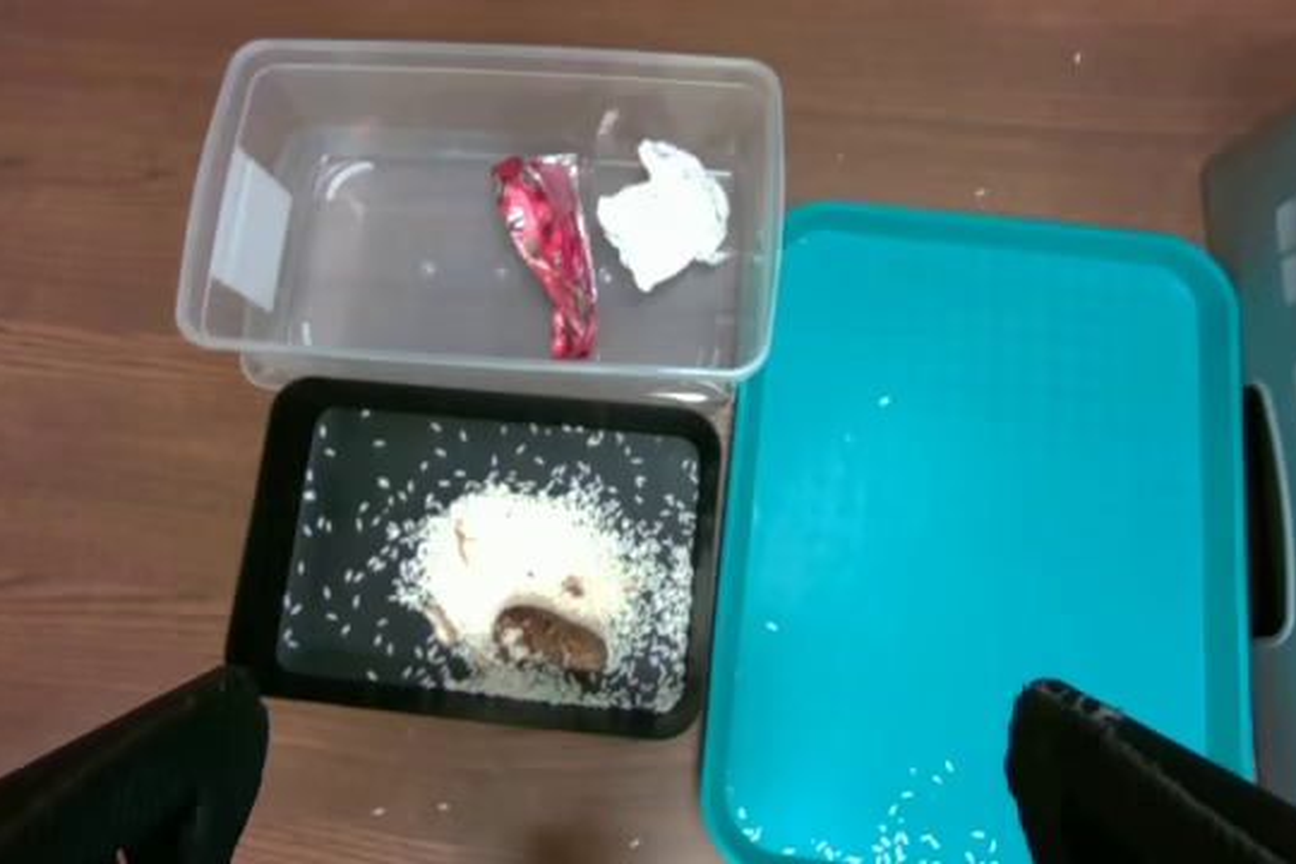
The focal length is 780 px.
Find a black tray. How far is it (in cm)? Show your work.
Location: (315, 397)
Edges: (249, 534), (713, 578)
Apparent size = sqrt((713 - 249)**2 + (578 - 534)**2) = 466 px
Physical size ~ 27.2 cm
Depth = focal length * physical size / apparent size = 780 * 27.2 / 466 = 45.5 cm
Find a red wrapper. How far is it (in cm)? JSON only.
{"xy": [534, 178], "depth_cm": 49.5}
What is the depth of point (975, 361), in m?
0.495
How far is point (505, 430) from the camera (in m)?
0.493
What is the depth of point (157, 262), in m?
0.525
